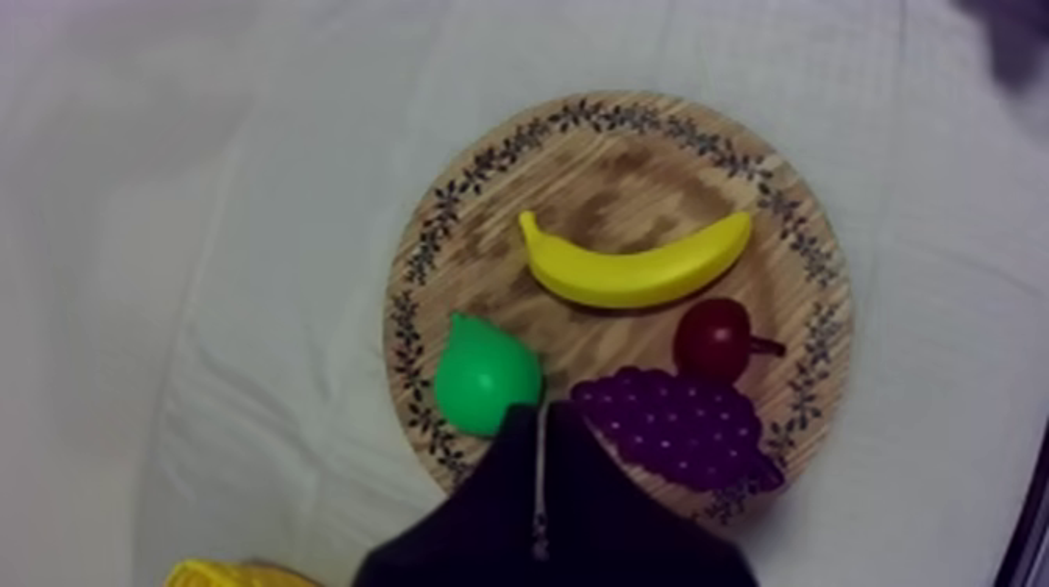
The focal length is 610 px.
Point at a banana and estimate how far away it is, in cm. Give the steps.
Location: (636, 280)
Endpoints: (529, 259), (734, 261)
Apparent span = sqrt((734 - 529)**2 + (261 - 259)**2) = 205 px
Physical span ~ 13.1 cm
Distance from the camera = focal length * physical span / apparent span = 610 * 13.1 / 205 = 39.0 cm
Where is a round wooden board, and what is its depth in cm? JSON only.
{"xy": [628, 164], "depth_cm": 40.7}
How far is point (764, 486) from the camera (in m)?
0.327
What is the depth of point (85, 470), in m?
0.460
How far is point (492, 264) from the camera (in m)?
0.432
